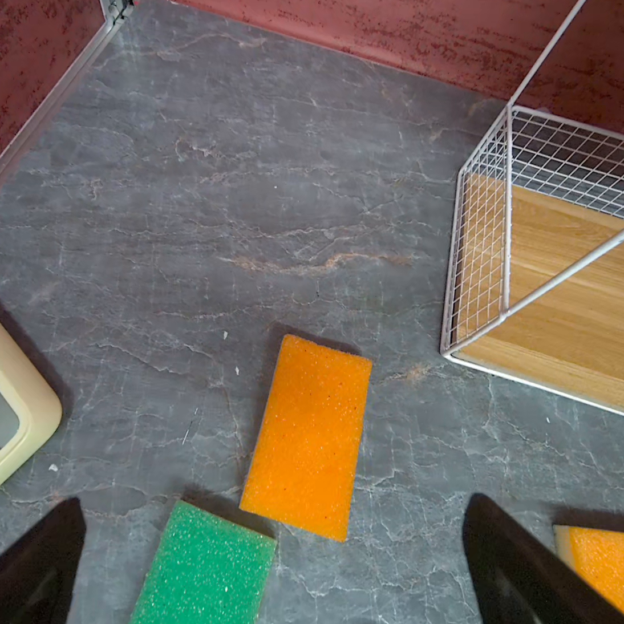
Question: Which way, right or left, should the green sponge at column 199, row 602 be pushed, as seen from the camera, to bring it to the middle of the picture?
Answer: Right

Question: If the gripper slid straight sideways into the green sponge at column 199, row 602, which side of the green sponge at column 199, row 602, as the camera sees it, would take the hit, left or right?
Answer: Right

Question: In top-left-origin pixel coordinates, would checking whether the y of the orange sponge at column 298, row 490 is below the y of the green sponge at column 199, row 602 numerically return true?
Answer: Yes

